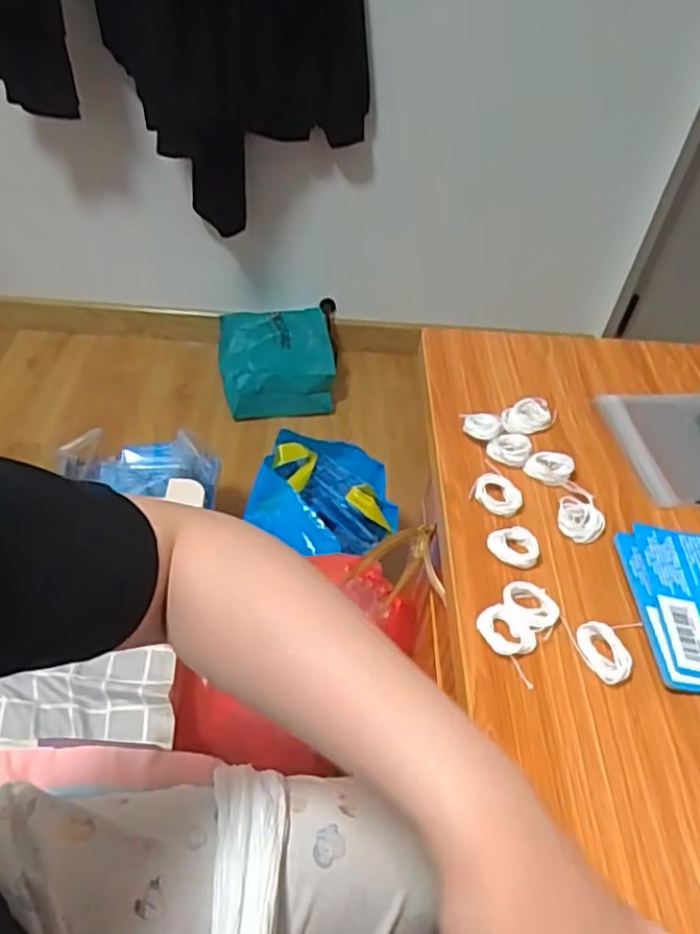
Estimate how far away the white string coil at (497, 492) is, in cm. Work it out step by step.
Edges: (478, 477), (517, 513)
True span ≈ 3.7 cm
Apparent span = sqrt((517 - 478)^2 + (513 - 477)^2) = 53 px
Focal length ≈ 670 px
Depth = focal length * true span / apparent span = 670 * 3.7 / 53 = 46.8 cm
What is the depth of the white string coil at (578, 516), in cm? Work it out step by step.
Edges: (576, 496), (576, 544)
True span ≈ 3.3 cm
Apparent span = 544 - 496 = 48 px
Depth = focal length * true span / apparent span = 670 * 3.3 / 48 = 46.1 cm
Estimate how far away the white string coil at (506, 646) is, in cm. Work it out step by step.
Edges: (476, 624), (533, 685)
True span ≈ 4.8 cm
Apparent span = sqrt((533 - 476)^2 + (685 - 624)^2) = 83 px
Depth = focal length * true span / apparent span = 670 * 4.8 / 83 = 38.7 cm
